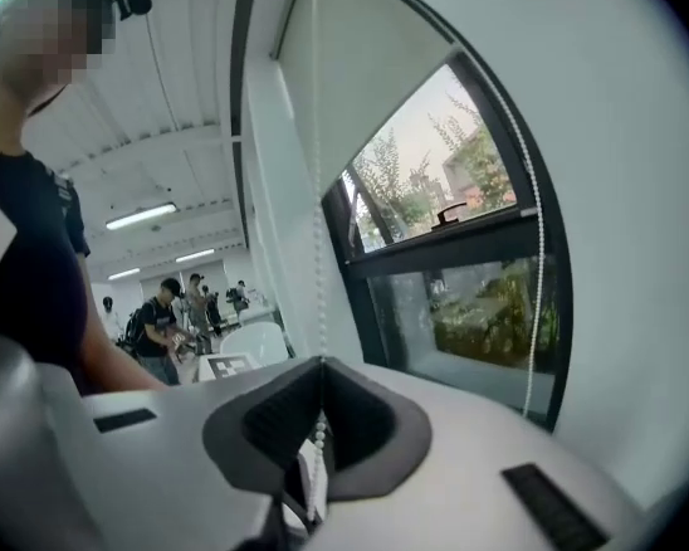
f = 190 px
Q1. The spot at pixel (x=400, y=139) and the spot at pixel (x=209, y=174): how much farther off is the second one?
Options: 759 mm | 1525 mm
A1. 1525 mm

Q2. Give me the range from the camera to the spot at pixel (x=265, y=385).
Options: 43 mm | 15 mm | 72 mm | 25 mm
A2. 72 mm

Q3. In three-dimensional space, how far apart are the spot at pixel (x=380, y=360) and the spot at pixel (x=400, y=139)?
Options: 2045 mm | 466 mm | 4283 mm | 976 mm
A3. 976 mm

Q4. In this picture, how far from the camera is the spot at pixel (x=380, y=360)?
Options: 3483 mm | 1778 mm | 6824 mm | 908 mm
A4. 908 mm

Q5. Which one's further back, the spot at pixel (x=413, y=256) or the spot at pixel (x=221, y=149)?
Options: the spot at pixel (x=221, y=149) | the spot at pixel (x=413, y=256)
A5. the spot at pixel (x=221, y=149)

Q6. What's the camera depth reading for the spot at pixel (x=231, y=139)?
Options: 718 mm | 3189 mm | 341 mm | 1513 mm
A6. 1513 mm

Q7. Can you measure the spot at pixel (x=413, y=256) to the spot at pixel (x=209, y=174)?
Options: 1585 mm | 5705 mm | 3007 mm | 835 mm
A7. 3007 mm

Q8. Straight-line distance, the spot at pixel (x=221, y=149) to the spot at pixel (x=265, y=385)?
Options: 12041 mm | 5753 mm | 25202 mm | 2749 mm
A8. 2749 mm

